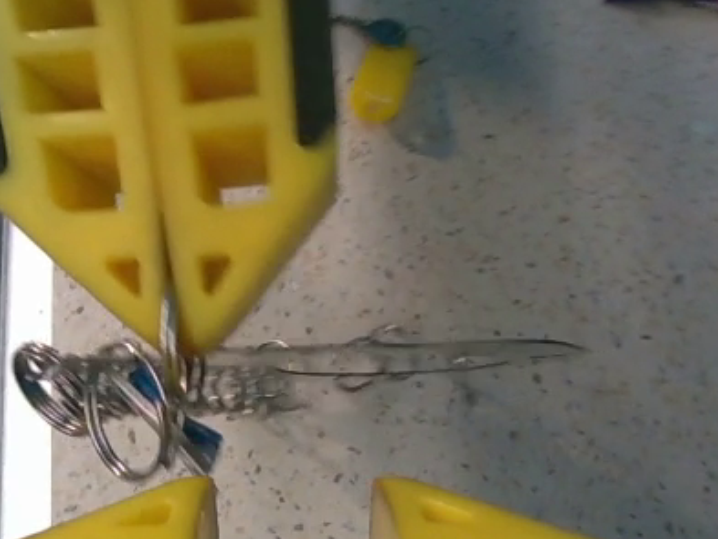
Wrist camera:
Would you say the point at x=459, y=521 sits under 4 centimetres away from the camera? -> no
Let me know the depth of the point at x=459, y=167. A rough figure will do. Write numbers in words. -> thirty-one centimetres
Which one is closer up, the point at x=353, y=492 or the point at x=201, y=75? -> the point at x=201, y=75
